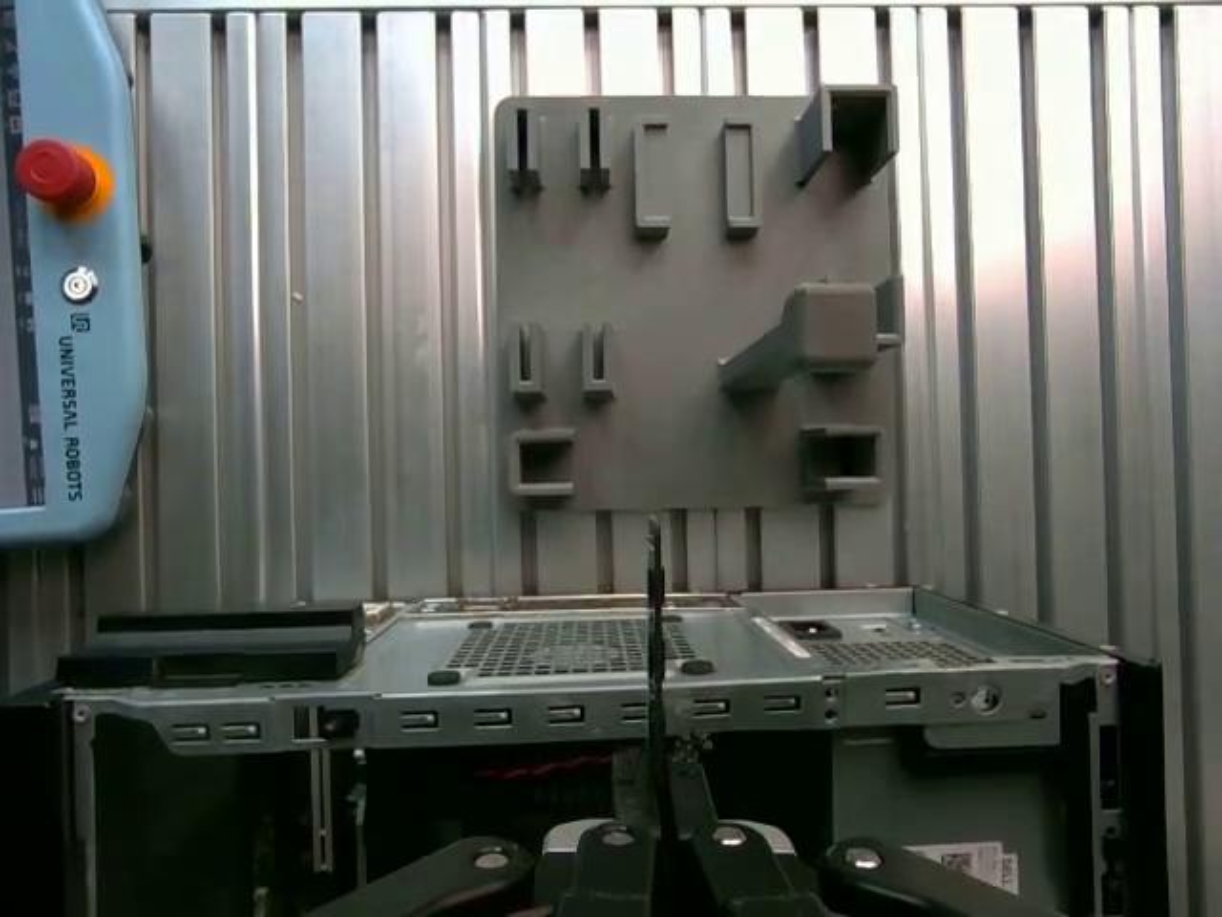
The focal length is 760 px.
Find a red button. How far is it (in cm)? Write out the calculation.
Pixel: (58, 176)
Opposite edges: (42, 201), (70, 146)
Span in pixels = √((70 - 42)² + (201 - 146)²) = 62 px
Physical span ≈ 2.8 cm
Distance from the camera = focal length · physical span / span in pixels = 760 · 2.8 / 62 = 34.3 cm
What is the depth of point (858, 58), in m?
0.407
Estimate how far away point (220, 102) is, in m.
0.399
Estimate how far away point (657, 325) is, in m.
0.395
